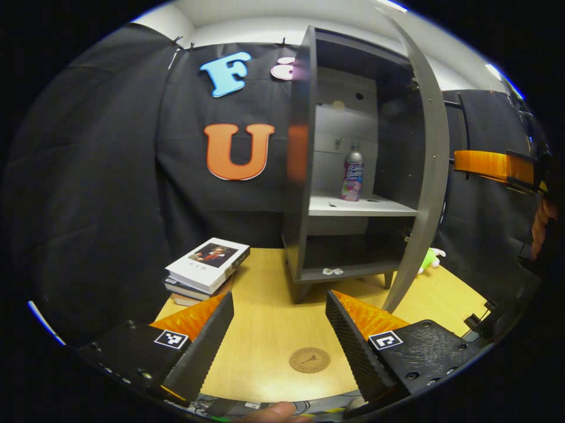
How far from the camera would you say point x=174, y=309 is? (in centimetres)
39.6 centimetres
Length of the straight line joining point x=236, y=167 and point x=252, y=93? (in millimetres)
412 millimetres
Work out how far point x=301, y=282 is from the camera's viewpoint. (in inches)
17.0 inches
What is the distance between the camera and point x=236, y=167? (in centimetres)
76.3 centimetres
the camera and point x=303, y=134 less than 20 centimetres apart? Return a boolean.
False
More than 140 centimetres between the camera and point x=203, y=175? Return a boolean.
False
